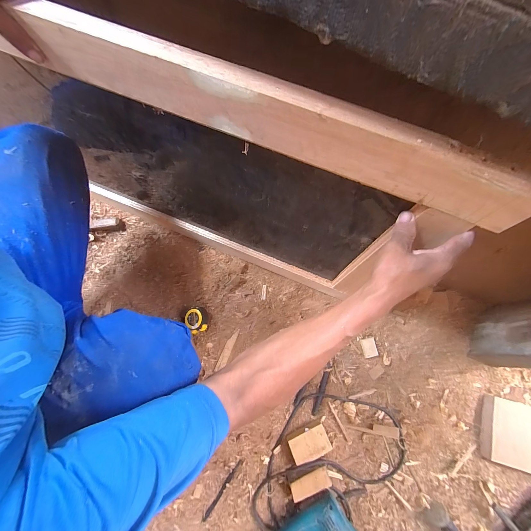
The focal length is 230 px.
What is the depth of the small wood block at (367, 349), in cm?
64.6
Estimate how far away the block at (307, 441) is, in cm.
57.3
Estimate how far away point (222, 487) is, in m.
0.54
